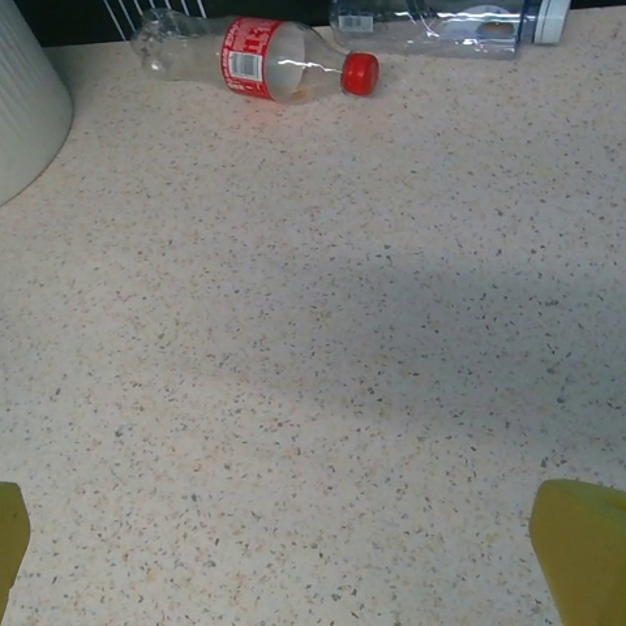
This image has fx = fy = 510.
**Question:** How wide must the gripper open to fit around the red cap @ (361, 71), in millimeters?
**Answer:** Probably around 27 millimetres.

